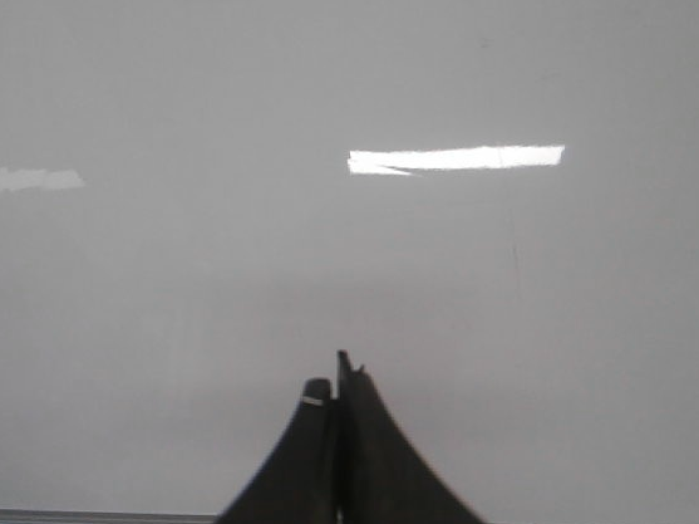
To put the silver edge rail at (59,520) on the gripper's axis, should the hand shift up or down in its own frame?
Down.
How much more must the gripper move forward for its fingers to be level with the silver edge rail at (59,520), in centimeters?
About 20.3 cm.
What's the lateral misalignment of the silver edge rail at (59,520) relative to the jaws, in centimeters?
17.1 cm to the left.
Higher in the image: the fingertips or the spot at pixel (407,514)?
The fingertips.
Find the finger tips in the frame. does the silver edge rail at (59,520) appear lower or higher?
Lower.
